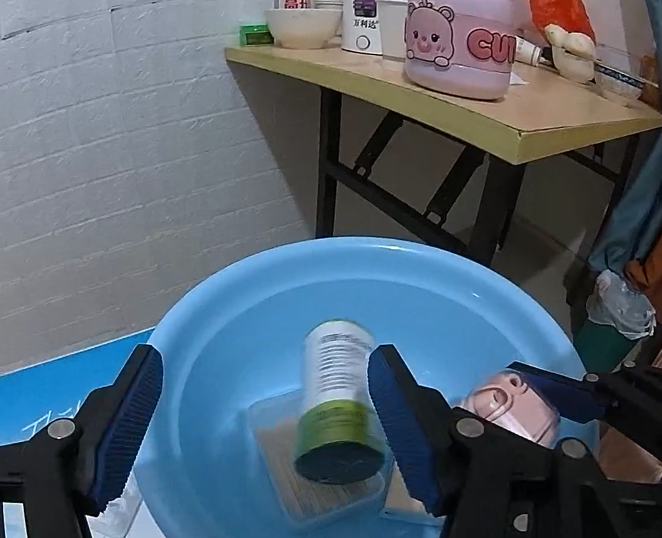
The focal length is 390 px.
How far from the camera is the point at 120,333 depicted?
32.24 inches

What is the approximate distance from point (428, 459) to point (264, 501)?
0.571ft

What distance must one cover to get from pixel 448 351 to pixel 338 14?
52.8cm

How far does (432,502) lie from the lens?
0.07m

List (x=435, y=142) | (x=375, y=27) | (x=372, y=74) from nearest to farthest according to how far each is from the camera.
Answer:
(x=372, y=74) → (x=375, y=27) → (x=435, y=142)

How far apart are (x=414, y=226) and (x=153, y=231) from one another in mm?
516

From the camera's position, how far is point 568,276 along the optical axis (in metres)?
1.31

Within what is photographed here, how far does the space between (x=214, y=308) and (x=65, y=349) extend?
773 millimetres

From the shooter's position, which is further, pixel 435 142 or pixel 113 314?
pixel 435 142

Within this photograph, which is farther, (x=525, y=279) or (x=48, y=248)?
(x=525, y=279)

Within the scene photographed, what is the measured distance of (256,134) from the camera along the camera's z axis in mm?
752

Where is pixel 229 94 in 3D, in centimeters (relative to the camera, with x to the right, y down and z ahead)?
(-18.8, -33.7, 67.0)

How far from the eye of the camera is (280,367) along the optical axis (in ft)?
0.91

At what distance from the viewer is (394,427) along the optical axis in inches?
3.86

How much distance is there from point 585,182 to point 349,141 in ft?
3.35

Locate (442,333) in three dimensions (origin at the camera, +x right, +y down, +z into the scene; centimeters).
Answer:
(8.6, 4.9, 28.4)

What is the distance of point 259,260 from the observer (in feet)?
0.87

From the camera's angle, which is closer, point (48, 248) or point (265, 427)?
point (265, 427)

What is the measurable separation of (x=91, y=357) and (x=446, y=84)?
15.59 inches

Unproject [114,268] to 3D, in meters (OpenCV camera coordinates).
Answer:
(-0.456, 0.003, 0.724)

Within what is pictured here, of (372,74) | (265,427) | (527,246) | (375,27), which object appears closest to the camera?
(265,427)

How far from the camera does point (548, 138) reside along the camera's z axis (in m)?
0.26

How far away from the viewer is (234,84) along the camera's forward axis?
2.180ft
